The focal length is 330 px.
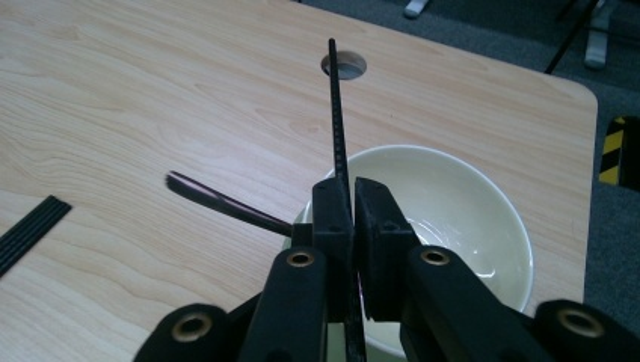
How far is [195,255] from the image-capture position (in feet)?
0.79

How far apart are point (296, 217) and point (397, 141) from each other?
0.394 feet

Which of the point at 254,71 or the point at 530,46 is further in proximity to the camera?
the point at 530,46

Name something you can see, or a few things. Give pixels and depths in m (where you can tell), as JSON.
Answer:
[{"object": "bowl", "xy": [453, 204], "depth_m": 0.214}, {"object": "thin black stick", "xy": [337, 113]}, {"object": "dark utensil handle", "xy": [227, 204], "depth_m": 0.144}]

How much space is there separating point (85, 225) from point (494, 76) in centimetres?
40.7

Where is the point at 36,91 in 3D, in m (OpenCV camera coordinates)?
(-0.287, -0.091, 0.331)

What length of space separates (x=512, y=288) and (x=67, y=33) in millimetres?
504

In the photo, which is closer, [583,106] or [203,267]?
[203,267]

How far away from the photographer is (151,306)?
0.22 metres

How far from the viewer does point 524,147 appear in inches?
11.70

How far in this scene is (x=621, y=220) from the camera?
1.02 metres

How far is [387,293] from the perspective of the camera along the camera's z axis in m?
0.08

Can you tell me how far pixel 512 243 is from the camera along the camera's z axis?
17.9 centimetres

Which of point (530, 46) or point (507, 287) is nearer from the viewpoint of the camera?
point (507, 287)

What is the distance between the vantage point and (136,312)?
21.9 centimetres

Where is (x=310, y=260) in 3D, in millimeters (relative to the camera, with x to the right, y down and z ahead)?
(-2, 17, 69)

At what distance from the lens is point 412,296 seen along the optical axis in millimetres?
69

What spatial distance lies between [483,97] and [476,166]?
0.297ft
